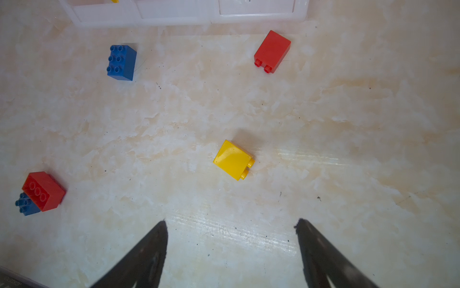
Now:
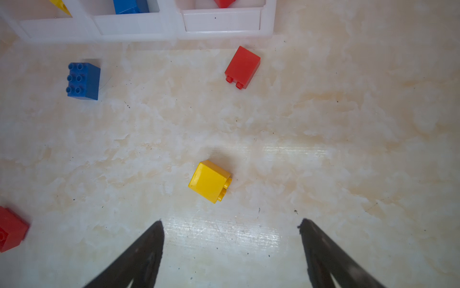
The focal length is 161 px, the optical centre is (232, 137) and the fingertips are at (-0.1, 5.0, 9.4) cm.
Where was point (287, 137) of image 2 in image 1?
[314, 123]
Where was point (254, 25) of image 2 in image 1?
[287, 7]
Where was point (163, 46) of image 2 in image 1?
[195, 32]
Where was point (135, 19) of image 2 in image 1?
[173, 2]
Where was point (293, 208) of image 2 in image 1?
[316, 194]
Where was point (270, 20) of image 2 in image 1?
[304, 3]
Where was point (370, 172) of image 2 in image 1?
[404, 163]
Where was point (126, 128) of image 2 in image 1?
[156, 107]
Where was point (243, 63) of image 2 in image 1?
[273, 47]
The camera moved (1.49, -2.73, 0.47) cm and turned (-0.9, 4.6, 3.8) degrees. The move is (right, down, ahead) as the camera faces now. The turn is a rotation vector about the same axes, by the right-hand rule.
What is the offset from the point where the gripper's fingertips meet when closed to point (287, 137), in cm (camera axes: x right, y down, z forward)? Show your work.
In image 1: (314, 123)
Lens distortion: small
Without the rotation = (314, 123) rotated by (0.9, -4.6, -3.8) degrees = (297, 116)
Disparity in y = 116 - 137 = -21 px
Pixels from centre = 116 - 137 = -21 px
Depth = (focal length * move down - pixels from centre * move ahead) / disparity = (161 * (-2.73) - (-21) * 0.47) / (-21) = (-439.53 - (-9.87)) / (-21) = -429.66 / (-21) = 20.5 cm
Right of the camera = (x - centre x) * depth / focal length = (287 - 232) * 20.5 / 161 = 7.0 cm
Down from the camera = (y - centre y) * depth / focal length = (137 - 137) * 20.5 / 161 = 0.0 cm
Offset = (right, down, depth) - fingertips = (7.0, 0.0, 20.5) - (-0.1, 5.0, 9.4) = (7.1, -5.0, 11.1) cm
Between the fingers? no
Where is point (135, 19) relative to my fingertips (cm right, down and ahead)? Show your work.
In image 1: (173, 2)
Lens distortion: small, but non-square pixels can throw off triangulation
Depth by eye: about 19.8 cm
Right of the camera: about -12.0 cm
Down from the camera: about -13.6 cm
Offset = (right, down, depth) - fingertips = (-12.0, -13.6, 19.8) - (-0.1, 5.0, 9.4) = (-11.9, -18.6, 10.4) cm
Between the fingers? no
